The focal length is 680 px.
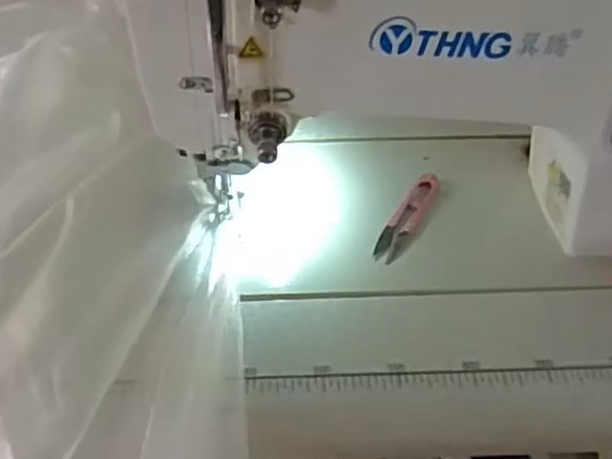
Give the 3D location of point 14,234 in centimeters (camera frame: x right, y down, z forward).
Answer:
(-20.0, 0.4, 46.2)

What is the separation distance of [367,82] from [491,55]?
0.246ft

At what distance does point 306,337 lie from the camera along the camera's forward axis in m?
0.484

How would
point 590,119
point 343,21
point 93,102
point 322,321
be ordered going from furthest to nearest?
point 93,102
point 322,321
point 590,119
point 343,21

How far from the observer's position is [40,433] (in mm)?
374

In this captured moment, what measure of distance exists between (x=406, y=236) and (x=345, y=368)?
12.9 centimetres

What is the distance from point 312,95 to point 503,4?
0.124m

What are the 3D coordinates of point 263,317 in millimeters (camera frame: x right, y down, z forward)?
(-31, 63, 492)

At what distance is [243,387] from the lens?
1.467ft

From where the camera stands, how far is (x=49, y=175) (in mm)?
510

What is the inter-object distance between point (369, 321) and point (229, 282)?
4.21 inches

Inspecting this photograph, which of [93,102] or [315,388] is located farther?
[93,102]

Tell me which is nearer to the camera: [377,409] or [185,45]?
[185,45]

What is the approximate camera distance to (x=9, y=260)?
456mm

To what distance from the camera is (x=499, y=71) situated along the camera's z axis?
417 millimetres

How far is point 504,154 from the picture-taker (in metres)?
0.602

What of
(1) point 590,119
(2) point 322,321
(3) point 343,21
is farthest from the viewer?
(2) point 322,321

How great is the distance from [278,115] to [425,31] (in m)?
0.106

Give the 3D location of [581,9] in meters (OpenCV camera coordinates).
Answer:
(0.159, -0.127, 0.397)

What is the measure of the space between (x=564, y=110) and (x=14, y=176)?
1.225 ft

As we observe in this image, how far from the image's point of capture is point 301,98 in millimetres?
434

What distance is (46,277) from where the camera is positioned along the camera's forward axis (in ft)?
1.489

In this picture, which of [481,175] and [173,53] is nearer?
[173,53]
